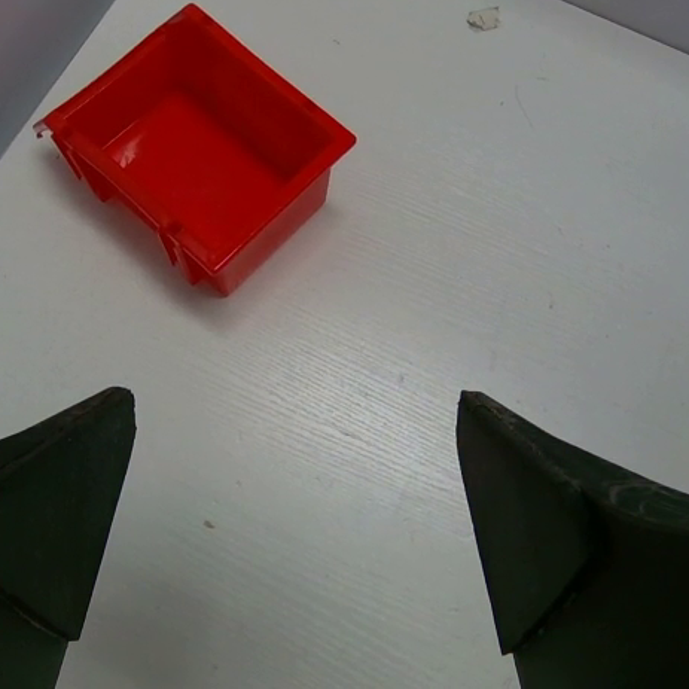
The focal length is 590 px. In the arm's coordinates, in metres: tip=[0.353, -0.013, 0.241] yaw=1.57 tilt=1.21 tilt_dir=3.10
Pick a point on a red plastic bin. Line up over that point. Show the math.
Red plastic bin: pixel (191, 131)
Where the gripper would land: (268, 478)
Gap right in the image ≈ -0.063 m
Gap up in the image ≈ 0.244 m
Image right, in the arm's axes = (cos(yaw), sin(yaw)) = (cos(1.57), sin(1.57)) = (0.001, 1.000)
Image up, in the arm's axes = (-sin(yaw), cos(yaw)) = (-1.000, 0.001)
Move = gap right * image right + gap up * image up = -0.063 * (0.001, 1.000) + 0.244 * (-1.000, 0.001) = (-0.244, -0.063) m
Goal = tip + move = (0.353, -0.013) + (-0.244, -0.063) = (0.109, -0.076) m
Length of the move = sqrt((-0.244)^2 + (-0.063)^2) = 0.252 m
Already lined up (within 0.02 m)? 0.252 >= 0.02, so no
